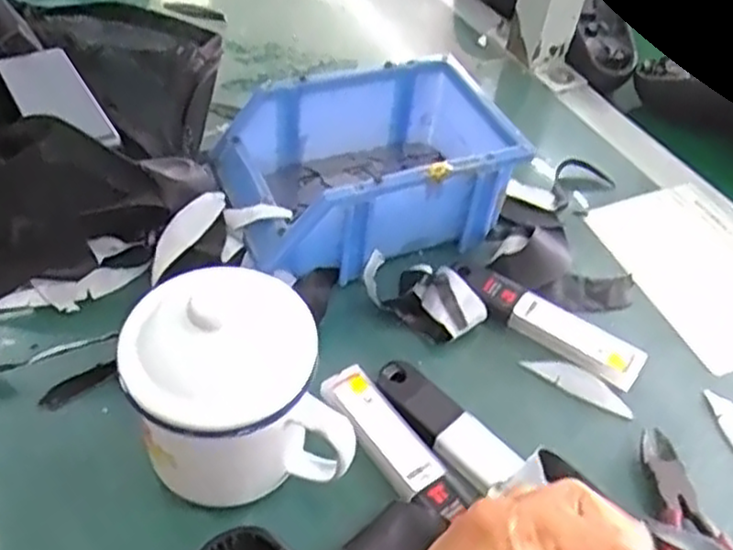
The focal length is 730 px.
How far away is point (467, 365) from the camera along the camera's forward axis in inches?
17.04

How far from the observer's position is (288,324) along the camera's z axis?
12.80 inches

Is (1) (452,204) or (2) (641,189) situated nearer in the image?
(1) (452,204)

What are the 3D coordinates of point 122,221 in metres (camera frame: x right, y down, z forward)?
(-0.150, -0.033, 0.451)

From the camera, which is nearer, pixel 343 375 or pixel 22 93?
pixel 343 375

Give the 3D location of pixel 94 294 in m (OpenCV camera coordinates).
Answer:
(-0.165, 0.012, 0.444)

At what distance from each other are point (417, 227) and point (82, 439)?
232 millimetres

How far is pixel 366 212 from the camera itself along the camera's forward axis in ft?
1.404

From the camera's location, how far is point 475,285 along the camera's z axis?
18.25 inches

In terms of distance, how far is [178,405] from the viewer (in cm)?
30.2

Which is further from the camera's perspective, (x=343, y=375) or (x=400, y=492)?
(x=343, y=375)

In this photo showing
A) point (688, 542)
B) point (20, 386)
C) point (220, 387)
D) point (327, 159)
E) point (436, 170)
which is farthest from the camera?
point (327, 159)

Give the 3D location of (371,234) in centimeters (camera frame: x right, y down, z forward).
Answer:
(0.3, -2.5, 44.7)

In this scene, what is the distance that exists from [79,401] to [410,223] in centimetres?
21.9

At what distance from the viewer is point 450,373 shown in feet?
1.400

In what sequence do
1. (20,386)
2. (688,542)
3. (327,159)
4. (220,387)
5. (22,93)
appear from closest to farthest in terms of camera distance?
(220,387) → (688,542) → (20,386) → (22,93) → (327,159)

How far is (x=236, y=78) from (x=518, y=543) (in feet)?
1.751

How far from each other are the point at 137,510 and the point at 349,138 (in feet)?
0.979

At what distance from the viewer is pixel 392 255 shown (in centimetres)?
47.6

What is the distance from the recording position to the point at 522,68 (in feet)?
2.216

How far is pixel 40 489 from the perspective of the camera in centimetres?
37.3

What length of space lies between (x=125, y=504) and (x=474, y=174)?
0.889 feet

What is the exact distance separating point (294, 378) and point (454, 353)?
150 millimetres
